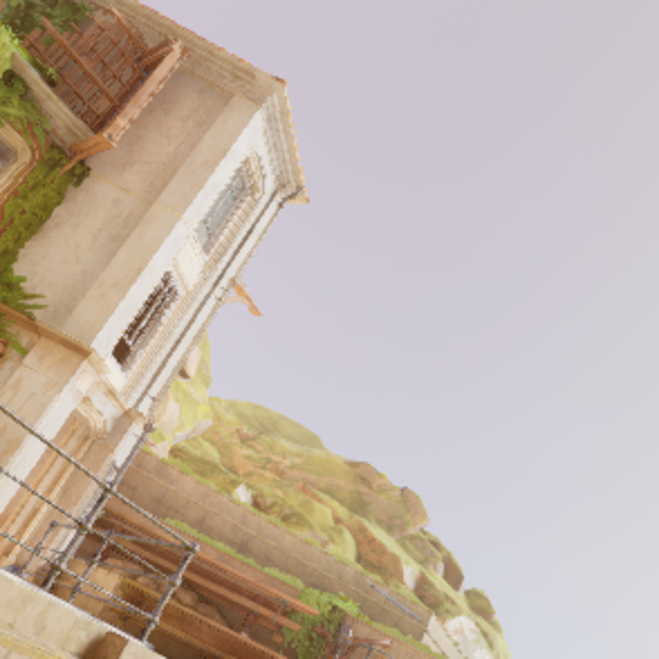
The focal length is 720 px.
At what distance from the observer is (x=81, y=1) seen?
61.7 ft

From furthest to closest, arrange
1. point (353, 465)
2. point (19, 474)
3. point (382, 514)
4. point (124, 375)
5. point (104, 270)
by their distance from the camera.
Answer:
point (353, 465)
point (382, 514)
point (124, 375)
point (104, 270)
point (19, 474)

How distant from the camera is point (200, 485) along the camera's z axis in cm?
1978

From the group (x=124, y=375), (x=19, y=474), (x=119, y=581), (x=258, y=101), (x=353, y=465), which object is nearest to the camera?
(x=19, y=474)

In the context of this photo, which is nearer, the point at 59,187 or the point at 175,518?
the point at 59,187

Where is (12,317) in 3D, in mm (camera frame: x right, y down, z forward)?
(-6364, -141, 15003)

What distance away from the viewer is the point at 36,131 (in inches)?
650

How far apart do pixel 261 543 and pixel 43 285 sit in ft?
29.5

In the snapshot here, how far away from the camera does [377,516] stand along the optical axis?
106 ft

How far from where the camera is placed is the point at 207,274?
1906 centimetres

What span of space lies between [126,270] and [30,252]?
2017 mm

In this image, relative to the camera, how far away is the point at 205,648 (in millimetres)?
14355

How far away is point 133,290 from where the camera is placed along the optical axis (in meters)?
16.0

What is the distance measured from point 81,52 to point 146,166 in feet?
9.20

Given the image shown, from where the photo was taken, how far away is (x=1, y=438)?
45.3 feet

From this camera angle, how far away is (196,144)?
18.1 meters

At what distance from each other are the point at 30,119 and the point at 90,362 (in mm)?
5520

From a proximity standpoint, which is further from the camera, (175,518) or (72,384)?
(175,518)

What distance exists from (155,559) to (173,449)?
8.56 meters

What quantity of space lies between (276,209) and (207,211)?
10.6 ft

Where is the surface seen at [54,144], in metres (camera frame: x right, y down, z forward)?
(-6.05, -3.97, 16.96)

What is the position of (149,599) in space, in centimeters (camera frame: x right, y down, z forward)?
(-367, 558, 1431)

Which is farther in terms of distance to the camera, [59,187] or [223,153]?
[223,153]
